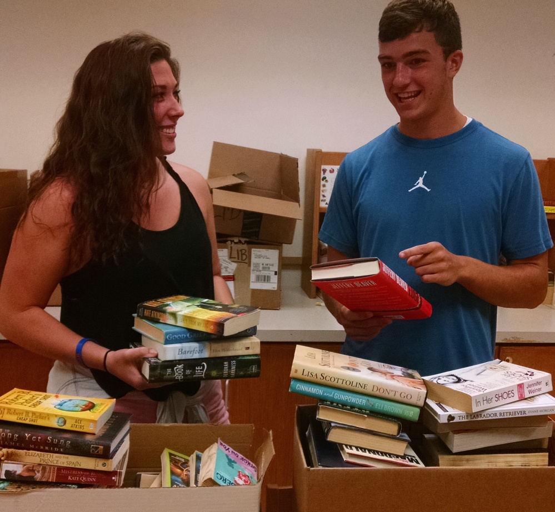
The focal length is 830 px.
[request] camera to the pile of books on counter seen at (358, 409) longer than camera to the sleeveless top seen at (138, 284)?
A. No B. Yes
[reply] A
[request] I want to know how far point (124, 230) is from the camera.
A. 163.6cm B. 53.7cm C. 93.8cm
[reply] A
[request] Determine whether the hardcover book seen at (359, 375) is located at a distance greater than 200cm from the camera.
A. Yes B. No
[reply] B
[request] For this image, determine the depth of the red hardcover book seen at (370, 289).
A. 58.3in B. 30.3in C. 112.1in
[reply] A
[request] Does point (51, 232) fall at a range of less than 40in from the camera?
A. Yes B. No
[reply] B
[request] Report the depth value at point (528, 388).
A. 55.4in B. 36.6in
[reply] A
